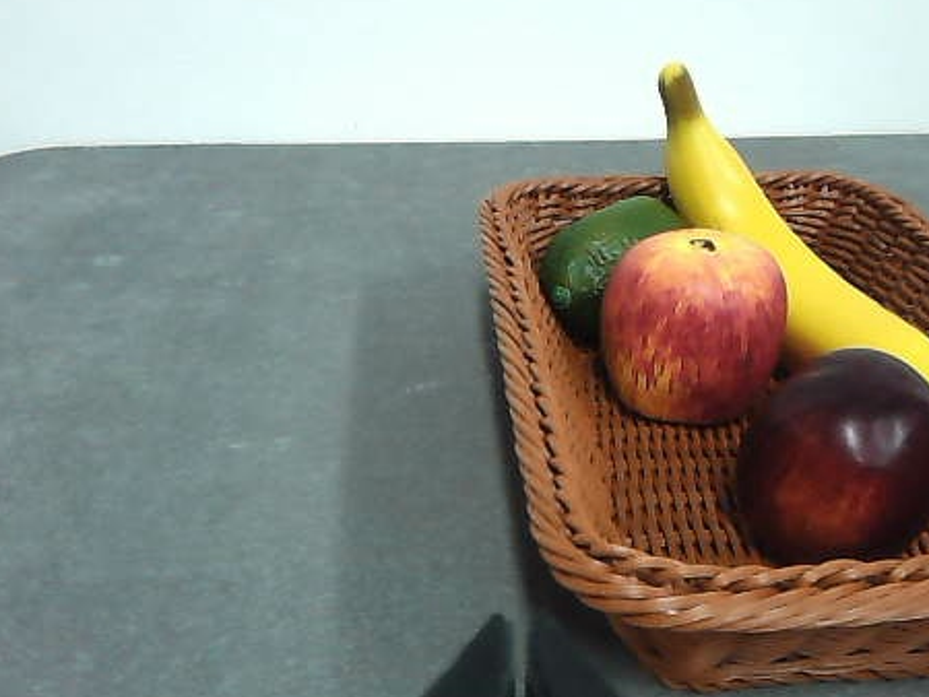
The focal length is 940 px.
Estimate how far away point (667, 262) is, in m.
0.337
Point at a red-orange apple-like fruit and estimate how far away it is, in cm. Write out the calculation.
Location: (696, 295)
Edge pixels: (693, 229), (693, 423)
Apparent size = 423 − 229 = 194 px
True size ≈ 7.3 cm
Depth = focal length × true size / apparent size = 940 × 7.3 / 194 = 35.4 cm
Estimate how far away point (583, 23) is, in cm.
67.6
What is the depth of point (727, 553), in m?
0.306
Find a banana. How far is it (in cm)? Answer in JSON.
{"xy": [833, 316], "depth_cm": 36.1}
